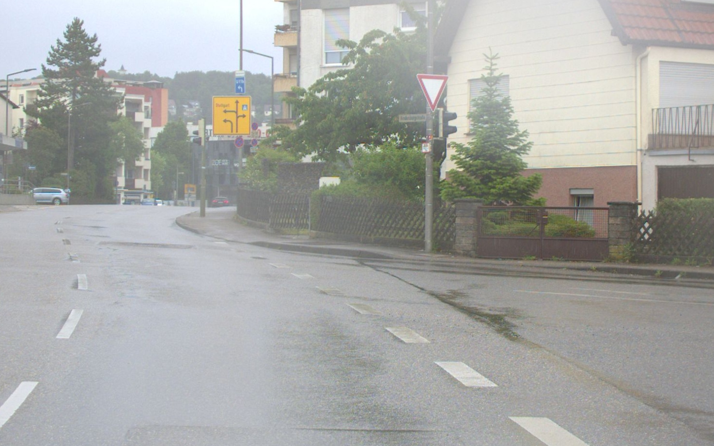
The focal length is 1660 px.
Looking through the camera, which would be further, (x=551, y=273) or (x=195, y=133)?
(x=195, y=133)

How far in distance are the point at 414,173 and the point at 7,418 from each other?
27639 millimetres

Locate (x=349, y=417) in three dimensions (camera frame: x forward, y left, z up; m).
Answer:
(10.80, 0.04, -1.26)

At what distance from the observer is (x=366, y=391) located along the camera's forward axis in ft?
39.4

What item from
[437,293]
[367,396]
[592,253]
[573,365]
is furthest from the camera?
[592,253]

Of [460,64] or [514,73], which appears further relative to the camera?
[460,64]

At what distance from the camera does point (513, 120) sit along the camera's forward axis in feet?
109

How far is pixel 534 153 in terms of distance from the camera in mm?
37468

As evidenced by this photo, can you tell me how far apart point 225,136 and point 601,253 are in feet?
113

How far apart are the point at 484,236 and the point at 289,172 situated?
2361 cm

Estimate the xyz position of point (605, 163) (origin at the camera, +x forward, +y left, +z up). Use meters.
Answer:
(35.17, -5.27, 1.25)

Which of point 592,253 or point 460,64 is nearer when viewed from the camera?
point 592,253

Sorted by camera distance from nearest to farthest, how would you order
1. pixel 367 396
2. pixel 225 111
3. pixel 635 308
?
1. pixel 367 396
2. pixel 635 308
3. pixel 225 111

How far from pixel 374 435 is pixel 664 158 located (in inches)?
979

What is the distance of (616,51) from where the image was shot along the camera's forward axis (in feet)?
114

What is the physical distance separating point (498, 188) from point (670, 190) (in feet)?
11.7

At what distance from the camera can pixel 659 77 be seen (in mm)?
33856

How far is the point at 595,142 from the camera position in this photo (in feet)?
116

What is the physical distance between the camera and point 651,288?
76.0 feet

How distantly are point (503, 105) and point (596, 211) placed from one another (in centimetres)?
378

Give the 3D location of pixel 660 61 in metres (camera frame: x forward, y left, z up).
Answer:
(33.84, -6.19, 3.26)

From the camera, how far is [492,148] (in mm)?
33223

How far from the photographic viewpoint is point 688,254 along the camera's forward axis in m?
30.2
